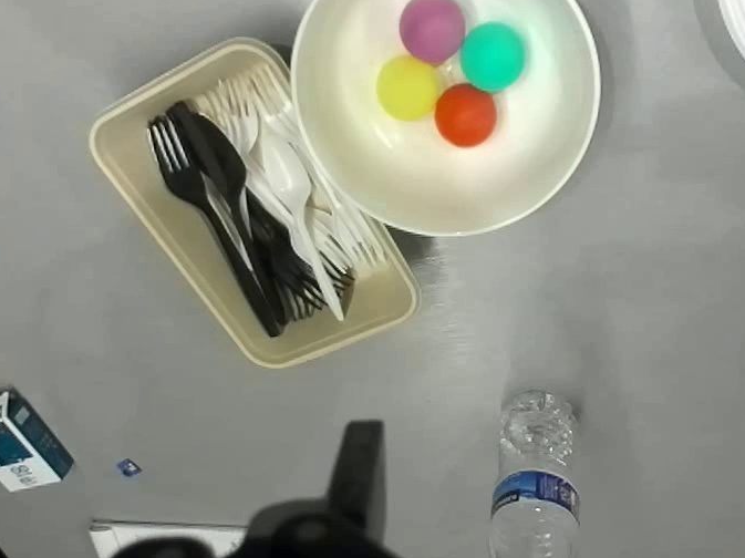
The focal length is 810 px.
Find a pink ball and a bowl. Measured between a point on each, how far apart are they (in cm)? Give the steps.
Pink ball: pixel (431, 28), depth ≈ 47.1 cm
Bowl: pixel (495, 189), depth ≈ 52.0 cm
Gap in the image plane ≈ 9.3 cm
Depth gap = 52.0 - 47.1 = 4.9 cm
Total distance = sqrt(gap in the image plane^2 + depth gap^2) = sqrt(9.3^2 + 4.9^2) = 10.5 cm
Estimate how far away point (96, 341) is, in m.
0.68
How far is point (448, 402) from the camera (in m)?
0.67
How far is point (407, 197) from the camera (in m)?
0.53
